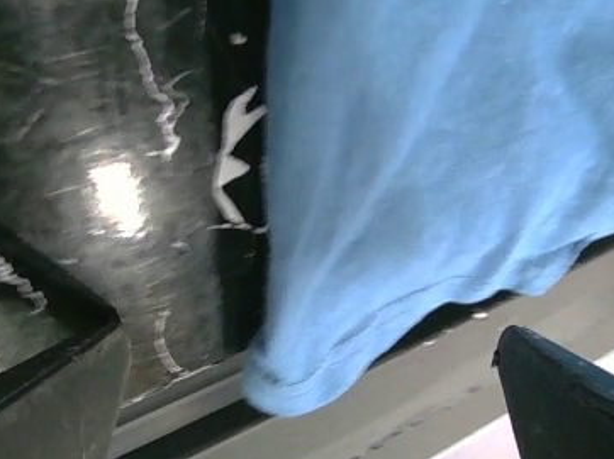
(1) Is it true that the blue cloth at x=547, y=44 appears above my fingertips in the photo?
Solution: Yes.
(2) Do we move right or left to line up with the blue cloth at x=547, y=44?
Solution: For the blue cloth at x=547, y=44, it's right.
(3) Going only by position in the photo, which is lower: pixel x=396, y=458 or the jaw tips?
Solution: Pixel x=396, y=458 is lower in the photo.
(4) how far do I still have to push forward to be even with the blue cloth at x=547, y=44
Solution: Something like 0.042m.
